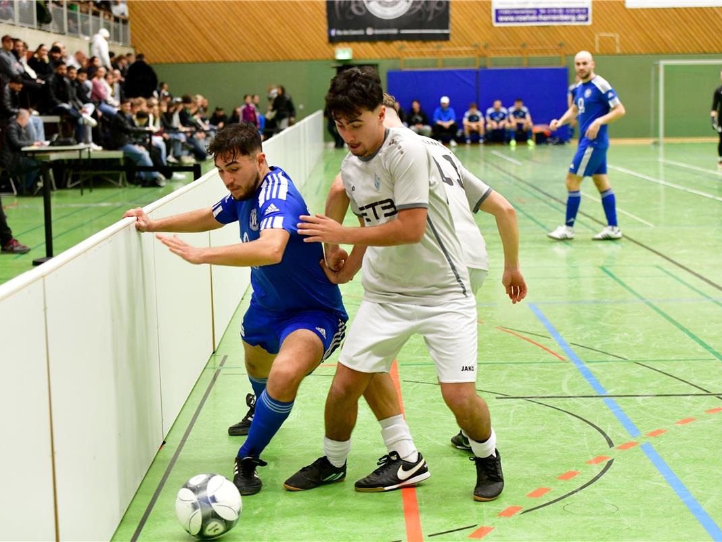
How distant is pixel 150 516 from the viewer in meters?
4.27

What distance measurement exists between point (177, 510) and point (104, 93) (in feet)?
59.3

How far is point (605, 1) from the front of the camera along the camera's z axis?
3356cm

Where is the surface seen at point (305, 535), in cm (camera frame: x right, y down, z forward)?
(-24, 113, 408)

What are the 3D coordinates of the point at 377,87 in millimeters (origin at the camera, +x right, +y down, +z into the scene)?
(67, -761, 3960)

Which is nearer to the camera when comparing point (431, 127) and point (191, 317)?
point (191, 317)

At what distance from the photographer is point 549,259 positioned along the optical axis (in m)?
11.0

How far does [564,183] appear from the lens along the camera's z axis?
19.5m

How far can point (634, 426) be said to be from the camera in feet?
17.9

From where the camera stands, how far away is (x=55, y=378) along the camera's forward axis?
323cm

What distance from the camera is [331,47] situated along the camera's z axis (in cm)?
3449

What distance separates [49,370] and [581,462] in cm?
288

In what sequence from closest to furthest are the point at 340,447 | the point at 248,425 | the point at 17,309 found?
the point at 17,309
the point at 340,447
the point at 248,425

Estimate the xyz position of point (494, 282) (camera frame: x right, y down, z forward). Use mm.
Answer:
(1379, 122, 9812)

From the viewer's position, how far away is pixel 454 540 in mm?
4016

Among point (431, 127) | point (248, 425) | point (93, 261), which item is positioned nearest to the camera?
point (93, 261)

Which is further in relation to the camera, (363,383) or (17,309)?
(363,383)

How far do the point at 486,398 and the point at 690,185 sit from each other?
1376cm

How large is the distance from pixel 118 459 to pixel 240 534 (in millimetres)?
624

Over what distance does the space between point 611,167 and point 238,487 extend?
63.6 feet

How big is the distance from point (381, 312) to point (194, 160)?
2107 cm

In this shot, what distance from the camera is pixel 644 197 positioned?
16.7m

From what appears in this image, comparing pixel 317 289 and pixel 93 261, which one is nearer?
pixel 93 261
